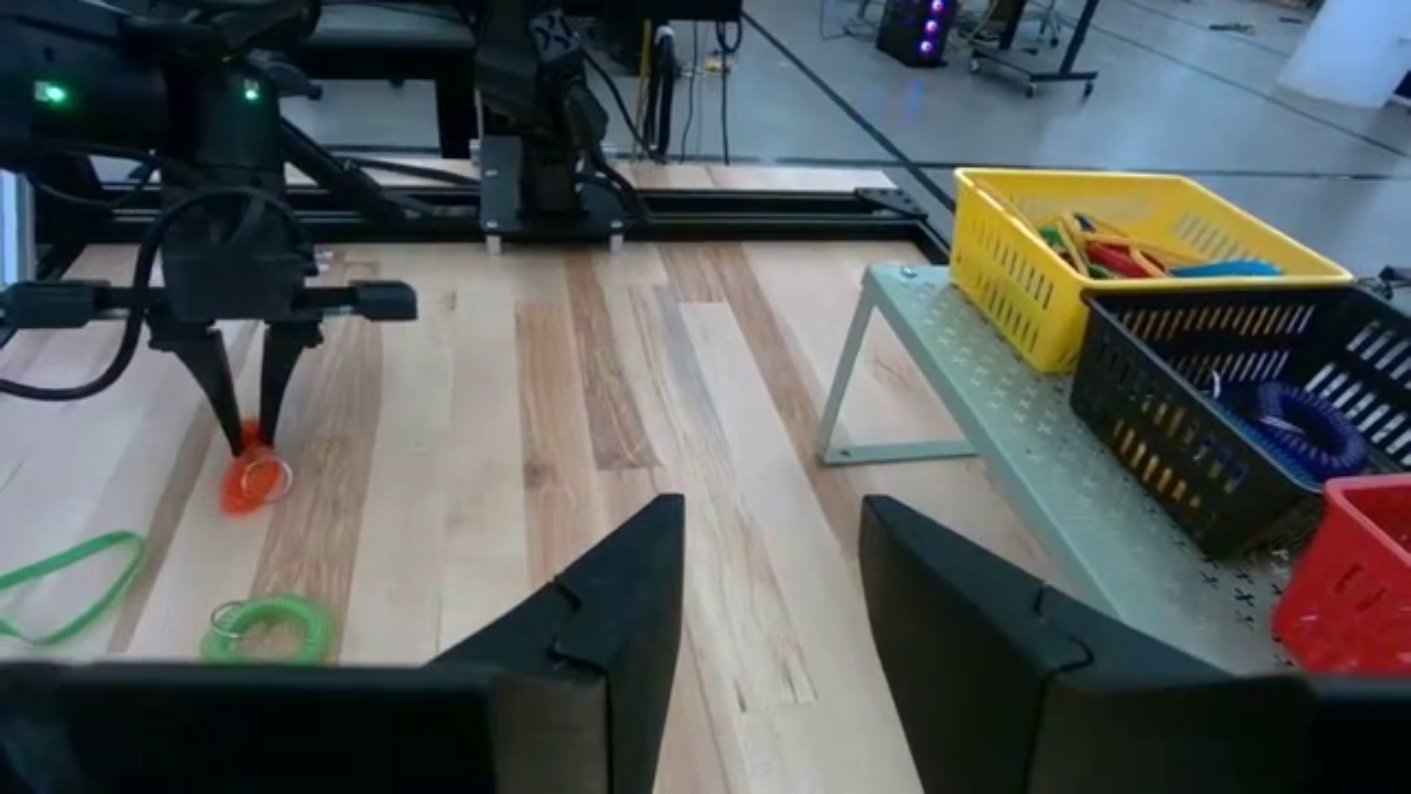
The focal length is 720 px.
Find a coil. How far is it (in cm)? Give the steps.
Position in the image: (254, 477)
Opposite edges: (244, 516), (270, 443)
Size in the image = sqrt((270 - 244)**2 + (516 - 443)**2) = 77 px
Physical size ~ 4.5 cm
Distance = focal length * physical size / size in the image = 720 * 4.5 / 77 = 42.1 cm
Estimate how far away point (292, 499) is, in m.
0.396
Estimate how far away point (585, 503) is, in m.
0.420
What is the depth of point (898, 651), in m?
0.089
